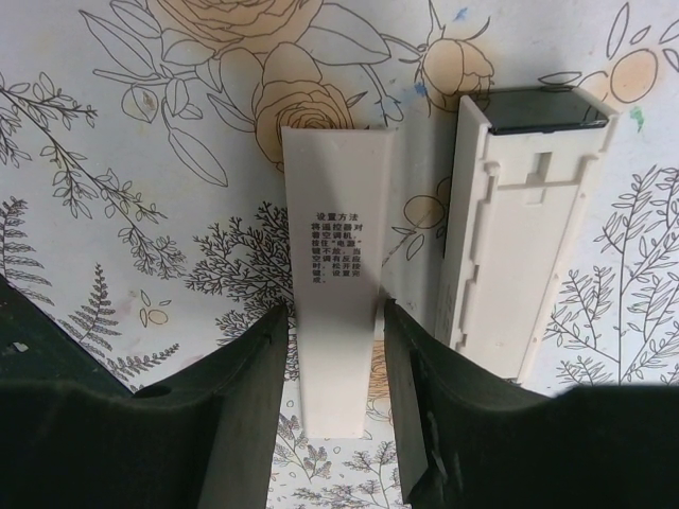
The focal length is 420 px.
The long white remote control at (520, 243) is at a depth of 102 millimeters.
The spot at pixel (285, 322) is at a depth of 137 millimeters.
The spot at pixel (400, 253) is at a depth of 135 millimeters.
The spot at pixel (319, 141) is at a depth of 106 millimeters.
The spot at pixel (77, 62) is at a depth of 98 millimeters.
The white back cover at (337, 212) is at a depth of 119 millimeters.
